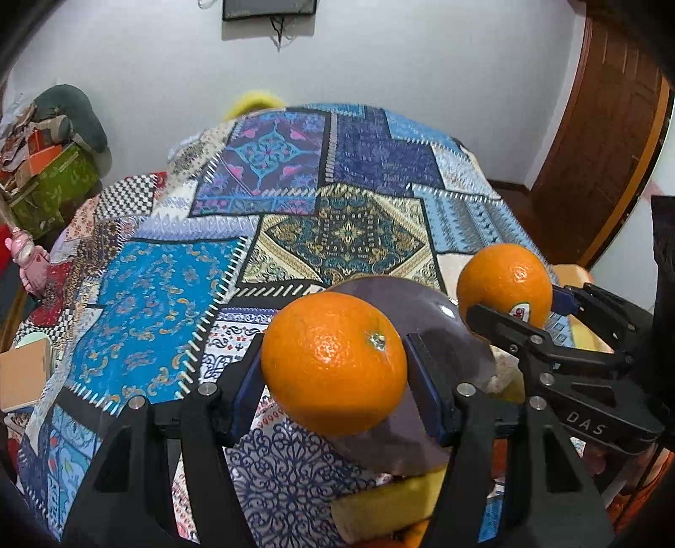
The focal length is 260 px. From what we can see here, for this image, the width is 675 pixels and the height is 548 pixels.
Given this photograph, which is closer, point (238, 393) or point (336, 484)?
point (238, 393)

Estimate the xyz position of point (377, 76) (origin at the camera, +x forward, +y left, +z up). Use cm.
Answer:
(101.6, -19.2, 97.1)

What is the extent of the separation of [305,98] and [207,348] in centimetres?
124.6

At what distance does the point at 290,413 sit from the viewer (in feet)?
0.293

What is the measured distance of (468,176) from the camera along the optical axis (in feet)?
1.426

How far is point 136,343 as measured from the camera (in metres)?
0.192

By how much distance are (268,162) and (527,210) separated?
2077 millimetres

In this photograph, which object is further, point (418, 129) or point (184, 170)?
point (418, 129)

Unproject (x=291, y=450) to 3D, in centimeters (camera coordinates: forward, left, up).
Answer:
(15.8, 3.5, -13.4)

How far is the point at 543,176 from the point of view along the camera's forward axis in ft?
4.993

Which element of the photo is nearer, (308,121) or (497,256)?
(497,256)

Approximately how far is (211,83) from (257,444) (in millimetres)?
1331

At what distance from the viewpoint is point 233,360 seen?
196 mm

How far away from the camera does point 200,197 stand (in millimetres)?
359

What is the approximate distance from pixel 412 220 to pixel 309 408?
322 mm

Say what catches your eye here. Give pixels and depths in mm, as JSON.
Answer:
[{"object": "orange", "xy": [333, 363], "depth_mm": 85}]

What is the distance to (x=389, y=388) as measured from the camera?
0.292 feet

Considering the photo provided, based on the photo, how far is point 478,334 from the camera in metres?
0.136
